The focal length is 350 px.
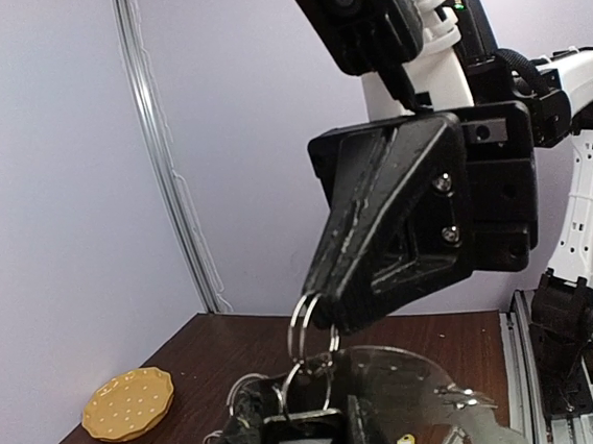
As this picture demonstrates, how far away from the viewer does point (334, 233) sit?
10.4 cm

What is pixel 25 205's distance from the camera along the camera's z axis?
19.77 inches

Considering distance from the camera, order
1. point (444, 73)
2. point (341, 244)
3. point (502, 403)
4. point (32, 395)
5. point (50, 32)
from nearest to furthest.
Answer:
point (341, 244), point (444, 73), point (502, 403), point (32, 395), point (50, 32)

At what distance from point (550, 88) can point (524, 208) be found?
5.96 inches

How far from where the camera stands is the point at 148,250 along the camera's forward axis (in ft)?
2.487

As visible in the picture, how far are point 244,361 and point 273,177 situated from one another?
0.368m

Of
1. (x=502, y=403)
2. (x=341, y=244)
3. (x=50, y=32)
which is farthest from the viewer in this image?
(x=50, y=32)

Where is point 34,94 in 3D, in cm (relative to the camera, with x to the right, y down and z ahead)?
(-50.6, -25.2, 52.1)

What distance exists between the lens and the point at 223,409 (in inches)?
19.89

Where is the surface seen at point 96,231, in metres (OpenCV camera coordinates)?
(-0.408, 0.018, 0.637)

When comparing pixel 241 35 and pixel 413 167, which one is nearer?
pixel 413 167

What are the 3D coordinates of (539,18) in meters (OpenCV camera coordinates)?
(0.385, -0.331, 0.404)

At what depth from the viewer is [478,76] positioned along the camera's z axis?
18.4 centimetres

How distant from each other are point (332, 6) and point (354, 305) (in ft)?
0.334

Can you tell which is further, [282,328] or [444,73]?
[282,328]

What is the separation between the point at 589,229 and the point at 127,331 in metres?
0.824

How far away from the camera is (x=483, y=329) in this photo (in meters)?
0.524

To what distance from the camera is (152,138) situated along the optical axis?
30.74 inches

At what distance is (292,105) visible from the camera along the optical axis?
63.8cm

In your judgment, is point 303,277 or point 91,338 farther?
point 303,277

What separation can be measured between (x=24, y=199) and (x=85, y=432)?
0.437m

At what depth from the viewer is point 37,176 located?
52.6 cm

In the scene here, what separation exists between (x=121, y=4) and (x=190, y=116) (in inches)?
14.25
